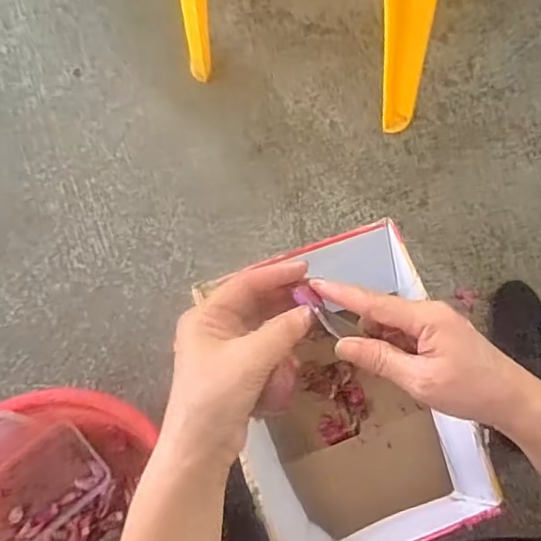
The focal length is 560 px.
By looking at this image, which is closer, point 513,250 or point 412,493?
point 412,493

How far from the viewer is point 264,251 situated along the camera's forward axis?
2.999 ft

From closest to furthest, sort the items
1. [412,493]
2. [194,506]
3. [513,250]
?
[194,506]
[412,493]
[513,250]

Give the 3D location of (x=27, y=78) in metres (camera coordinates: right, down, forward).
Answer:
(-0.414, -0.335, 1.041)

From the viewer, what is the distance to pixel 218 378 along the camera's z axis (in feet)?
1.115

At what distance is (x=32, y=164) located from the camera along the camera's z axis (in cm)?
98.7

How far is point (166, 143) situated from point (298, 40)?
303 mm

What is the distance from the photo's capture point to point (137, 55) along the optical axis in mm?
1036

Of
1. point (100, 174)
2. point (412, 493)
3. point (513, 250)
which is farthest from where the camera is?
point (100, 174)

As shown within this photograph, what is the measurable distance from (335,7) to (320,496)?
0.829 m

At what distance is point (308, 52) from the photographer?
1.004 meters

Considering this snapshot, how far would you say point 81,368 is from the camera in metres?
0.902

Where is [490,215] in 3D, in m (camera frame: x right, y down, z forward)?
(0.366, -0.091, 0.893)

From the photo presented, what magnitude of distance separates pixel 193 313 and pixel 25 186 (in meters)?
0.721

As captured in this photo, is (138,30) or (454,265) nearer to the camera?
(454,265)

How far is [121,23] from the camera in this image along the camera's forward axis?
106.1 centimetres

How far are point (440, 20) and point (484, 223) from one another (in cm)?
40.2

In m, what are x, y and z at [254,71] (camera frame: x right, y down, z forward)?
(-0.025, -0.350, 0.993)

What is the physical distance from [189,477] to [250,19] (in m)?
0.905

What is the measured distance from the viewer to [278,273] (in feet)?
1.244

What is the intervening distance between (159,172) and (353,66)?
0.386 meters

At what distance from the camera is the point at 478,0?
100.4 centimetres

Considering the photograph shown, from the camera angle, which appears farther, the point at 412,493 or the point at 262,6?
the point at 262,6
